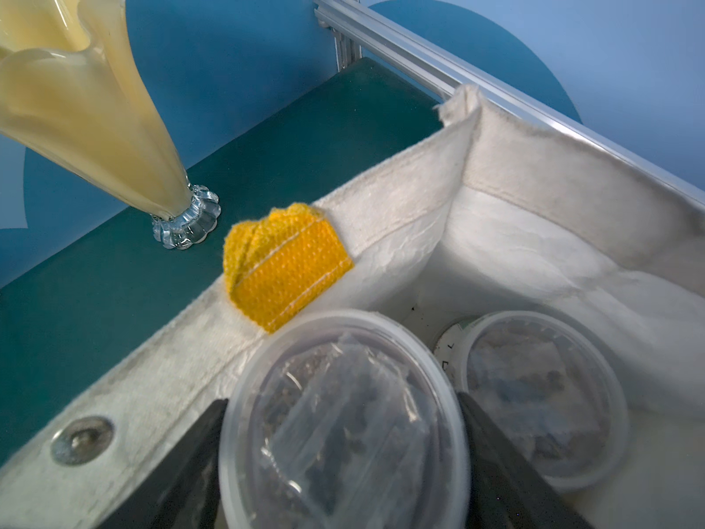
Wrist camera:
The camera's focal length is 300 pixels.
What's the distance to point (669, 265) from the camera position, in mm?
Looks like 103 millimeters.
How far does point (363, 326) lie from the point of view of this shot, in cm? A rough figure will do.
Looks like 9 centimeters.
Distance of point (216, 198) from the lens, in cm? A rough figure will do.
That's 40 centimeters.
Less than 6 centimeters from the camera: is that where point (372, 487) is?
Nope.
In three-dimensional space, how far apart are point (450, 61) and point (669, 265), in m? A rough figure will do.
~0.37 meters
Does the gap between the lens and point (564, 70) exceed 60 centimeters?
Nope.
